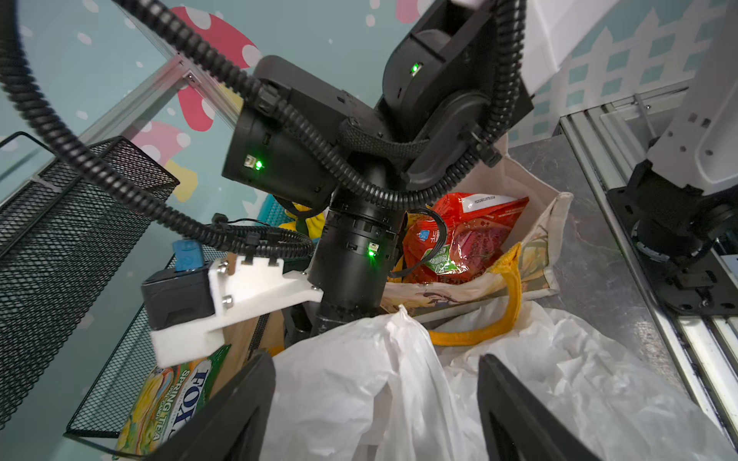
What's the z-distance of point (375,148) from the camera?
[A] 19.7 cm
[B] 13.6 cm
B
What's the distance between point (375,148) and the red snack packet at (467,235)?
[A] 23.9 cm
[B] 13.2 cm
A
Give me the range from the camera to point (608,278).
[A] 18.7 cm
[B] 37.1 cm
B
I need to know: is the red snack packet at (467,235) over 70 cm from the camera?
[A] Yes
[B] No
B
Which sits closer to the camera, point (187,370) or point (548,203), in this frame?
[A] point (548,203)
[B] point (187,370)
A
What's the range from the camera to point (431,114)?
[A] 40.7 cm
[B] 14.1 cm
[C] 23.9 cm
B
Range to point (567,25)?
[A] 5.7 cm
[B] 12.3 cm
B
